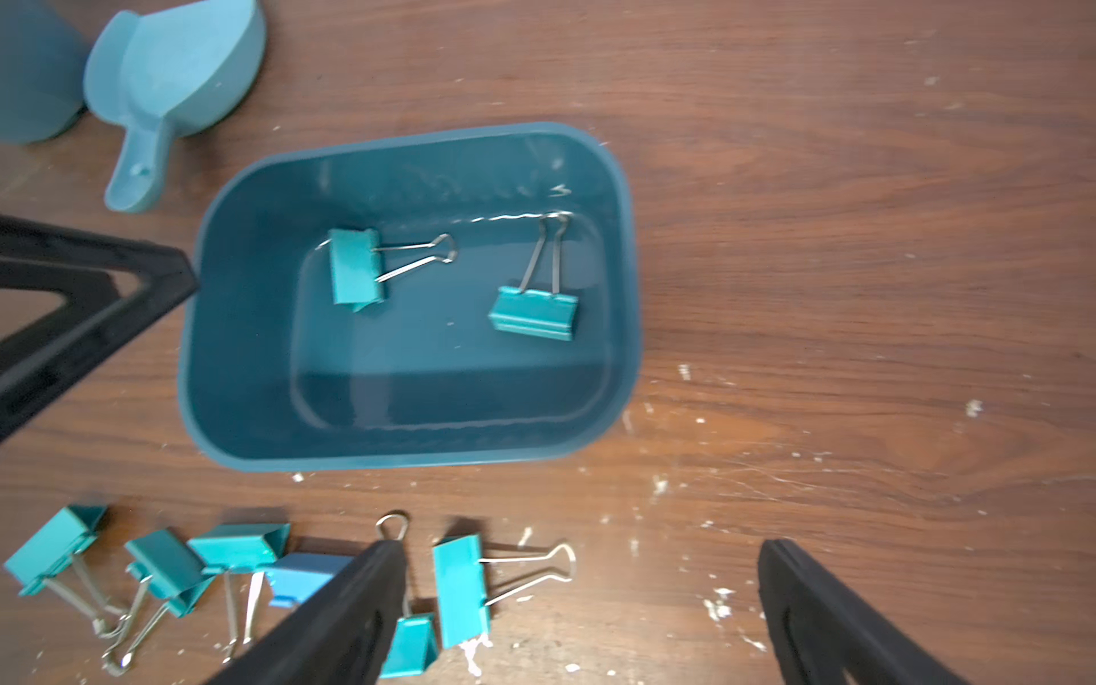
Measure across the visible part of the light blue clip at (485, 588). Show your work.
True size ≈ 8.0 cm
Endpoints: (437, 594), (572, 578)
Size in pixels = sqrt((572 - 437)^2 + (594 - 578)^2) = 136 px
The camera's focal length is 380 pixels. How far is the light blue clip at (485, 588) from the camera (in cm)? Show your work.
Depth = focal length * true size / size in pixels = 380 * 8.0 / 136 = 22.4 cm
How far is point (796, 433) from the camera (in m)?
0.237
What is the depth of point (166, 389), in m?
0.286
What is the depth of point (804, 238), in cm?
26.0
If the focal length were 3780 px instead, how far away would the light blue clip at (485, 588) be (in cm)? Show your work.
Depth = focal length * true size / size in pixels = 3780 * 8.0 / 136 = 222.4 cm
